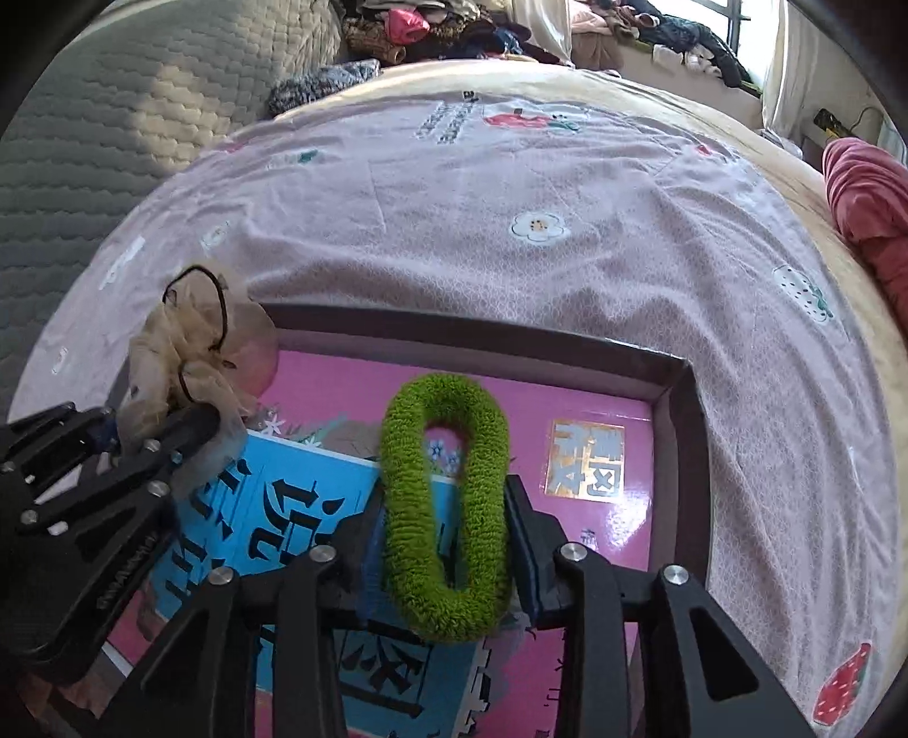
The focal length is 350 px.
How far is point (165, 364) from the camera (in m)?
0.12
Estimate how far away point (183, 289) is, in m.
0.12
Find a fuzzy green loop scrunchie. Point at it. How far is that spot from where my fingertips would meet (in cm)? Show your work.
Where the fingertips would meet: at (453, 493), depth ≈ 12.9 cm
Fuzzy green loop scrunchie: at (436, 611), depth ≈ 8.3 cm
Ahead = object depth − fingertip depth = 8.3 − 12.9 = -4.6 cm
Right of the fingertips ≈ -0.5 cm
Down from the fingertips ≈ 2.2 cm
Total distance = √(ahead² + right² + down²) = √((-4.6)² + (-0.5)² + 2.2²) = 5.1 cm
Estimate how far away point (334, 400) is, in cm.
15.2
